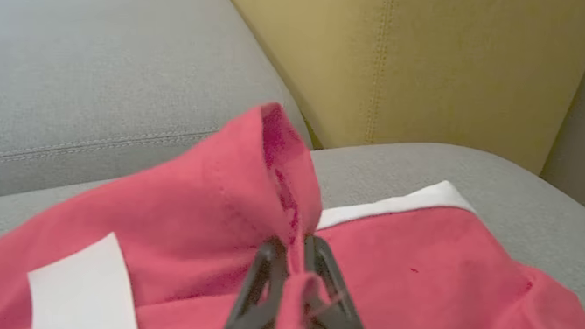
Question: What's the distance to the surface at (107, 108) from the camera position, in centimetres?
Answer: 46.9 cm.

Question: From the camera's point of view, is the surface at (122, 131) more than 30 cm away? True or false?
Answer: True.

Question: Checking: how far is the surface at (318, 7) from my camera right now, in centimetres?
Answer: 55.4 cm.

